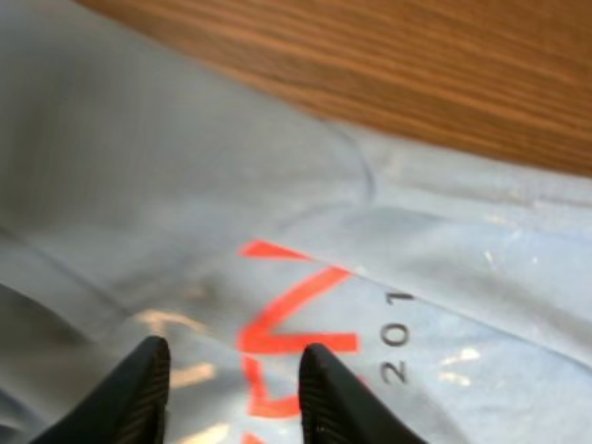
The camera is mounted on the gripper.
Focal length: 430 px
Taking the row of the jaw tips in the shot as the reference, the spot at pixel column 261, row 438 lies below it.
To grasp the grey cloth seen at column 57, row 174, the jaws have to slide left.
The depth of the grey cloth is 11.9 cm.
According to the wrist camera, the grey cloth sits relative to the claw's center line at 2.9 cm up.
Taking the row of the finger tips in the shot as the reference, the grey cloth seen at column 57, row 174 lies above it.
